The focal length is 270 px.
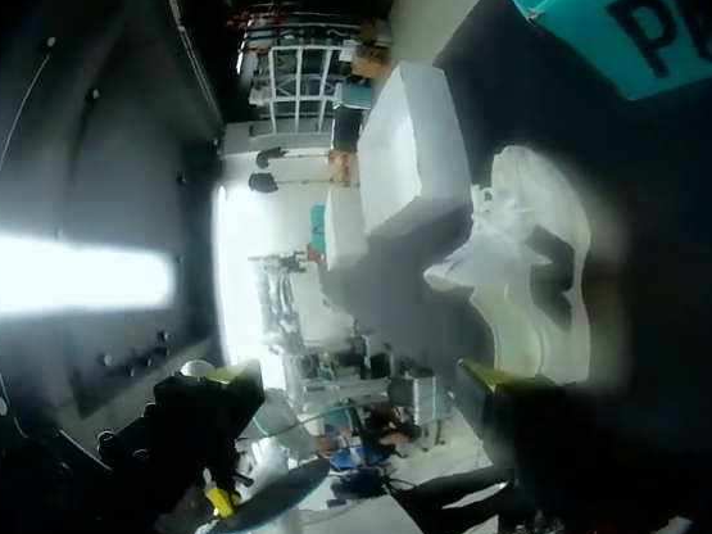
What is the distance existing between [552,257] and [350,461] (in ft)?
9.120

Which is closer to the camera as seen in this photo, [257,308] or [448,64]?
[448,64]

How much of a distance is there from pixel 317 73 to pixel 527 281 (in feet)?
13.870

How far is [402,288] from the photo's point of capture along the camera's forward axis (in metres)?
0.780

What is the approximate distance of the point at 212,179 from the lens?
164.52 inches

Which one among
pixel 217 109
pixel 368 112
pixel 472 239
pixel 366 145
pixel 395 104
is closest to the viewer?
pixel 472 239

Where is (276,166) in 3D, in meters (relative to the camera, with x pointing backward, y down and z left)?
(-4.391, -1.763, 1.405)

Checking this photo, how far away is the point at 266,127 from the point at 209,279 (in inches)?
114.58

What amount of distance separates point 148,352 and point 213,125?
155.38 inches

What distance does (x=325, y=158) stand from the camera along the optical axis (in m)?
4.543

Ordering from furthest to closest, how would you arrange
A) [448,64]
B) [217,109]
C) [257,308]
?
[217,109] > [257,308] > [448,64]

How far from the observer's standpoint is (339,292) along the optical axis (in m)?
2.126

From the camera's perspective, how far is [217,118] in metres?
4.003

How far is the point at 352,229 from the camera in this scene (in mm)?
1148

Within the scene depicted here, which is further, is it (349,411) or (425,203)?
(349,411)

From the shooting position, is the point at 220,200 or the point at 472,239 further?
the point at 220,200

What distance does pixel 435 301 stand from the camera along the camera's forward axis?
0.577 meters

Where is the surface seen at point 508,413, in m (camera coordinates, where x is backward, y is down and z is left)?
(-0.060, 0.042, -0.043)

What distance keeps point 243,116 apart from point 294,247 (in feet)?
9.175

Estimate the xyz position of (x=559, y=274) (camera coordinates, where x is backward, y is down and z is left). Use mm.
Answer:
(-207, 7, -196)

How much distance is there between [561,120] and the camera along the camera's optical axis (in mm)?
207

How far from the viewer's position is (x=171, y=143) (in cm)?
307.1

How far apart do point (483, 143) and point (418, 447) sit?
124.97 inches
